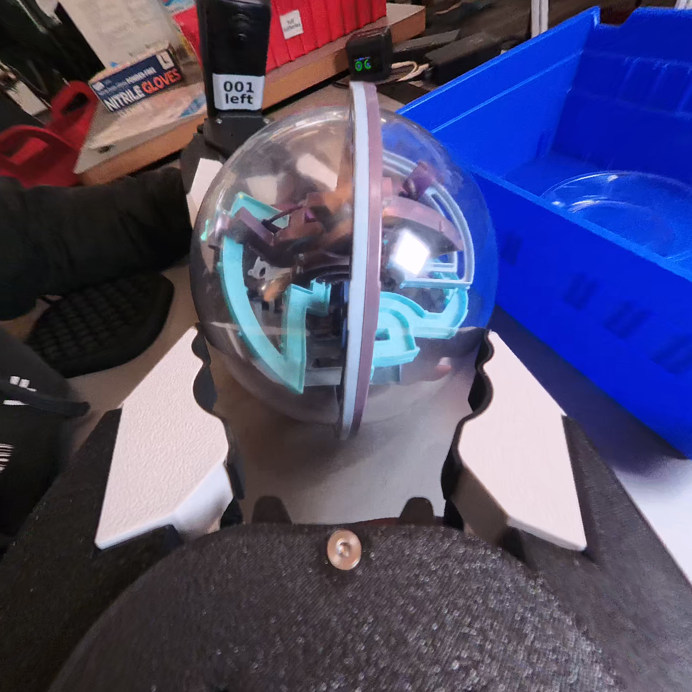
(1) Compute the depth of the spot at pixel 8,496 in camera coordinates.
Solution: 0.208m
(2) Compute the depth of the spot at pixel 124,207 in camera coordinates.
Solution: 0.327m
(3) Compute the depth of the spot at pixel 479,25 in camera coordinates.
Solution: 2.566m
